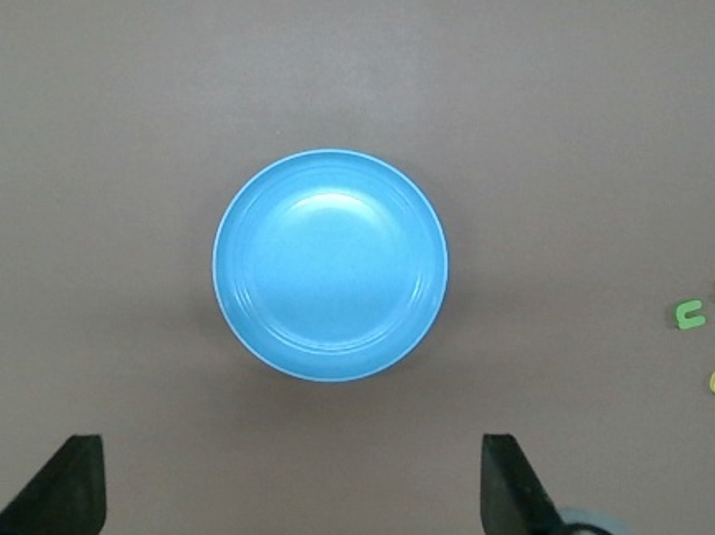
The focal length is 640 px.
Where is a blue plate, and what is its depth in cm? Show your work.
Position in the image: (327, 250)
Opposite edges: (213, 265), (446, 265)
Apparent span = 446 − 213 = 233 px
True span ≈ 19.6 cm
Distance = focal length × true span / apparent span = 640 × 19.6 / 233 = 53.8 cm
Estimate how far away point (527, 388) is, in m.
0.57
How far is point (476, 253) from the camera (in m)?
0.56
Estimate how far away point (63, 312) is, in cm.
56.5
